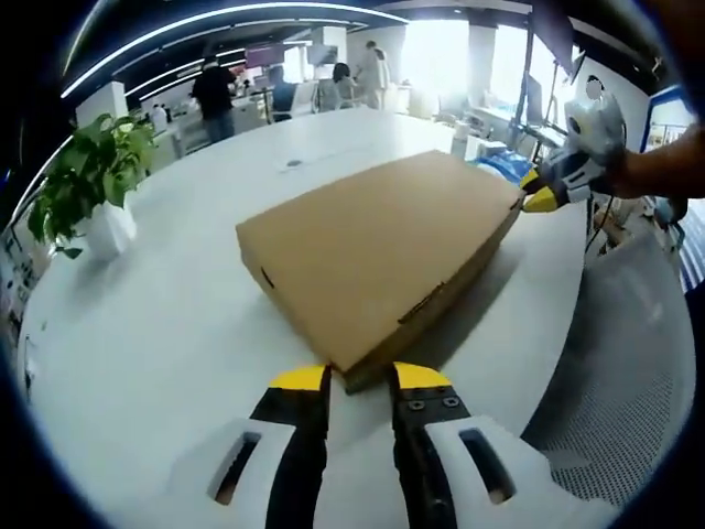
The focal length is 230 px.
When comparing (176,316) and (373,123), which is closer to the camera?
(176,316)

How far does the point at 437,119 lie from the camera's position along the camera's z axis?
2276mm

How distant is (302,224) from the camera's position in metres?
0.170

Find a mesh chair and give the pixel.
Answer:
(617, 408)

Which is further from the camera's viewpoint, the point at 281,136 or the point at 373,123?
the point at 373,123

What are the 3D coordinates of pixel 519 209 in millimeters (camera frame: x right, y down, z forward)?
(197, -65, 237)

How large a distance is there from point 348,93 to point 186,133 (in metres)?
2.152

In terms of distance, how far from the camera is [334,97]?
8.122 feet

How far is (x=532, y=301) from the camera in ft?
0.755

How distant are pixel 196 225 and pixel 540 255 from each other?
585 millimetres

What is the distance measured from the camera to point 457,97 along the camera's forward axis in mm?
2267

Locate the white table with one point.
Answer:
(143,331)

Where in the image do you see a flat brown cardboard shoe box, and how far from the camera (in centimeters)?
[369,248], 15.4 centimeters

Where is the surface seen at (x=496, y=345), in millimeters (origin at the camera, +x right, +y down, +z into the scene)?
(136, 84, 197)

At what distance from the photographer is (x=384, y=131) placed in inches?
27.34

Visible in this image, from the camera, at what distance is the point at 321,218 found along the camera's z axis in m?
0.175

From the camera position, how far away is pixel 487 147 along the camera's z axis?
1.502 ft

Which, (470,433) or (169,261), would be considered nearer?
(470,433)

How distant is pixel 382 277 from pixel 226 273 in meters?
0.223

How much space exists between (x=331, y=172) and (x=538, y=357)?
468 mm
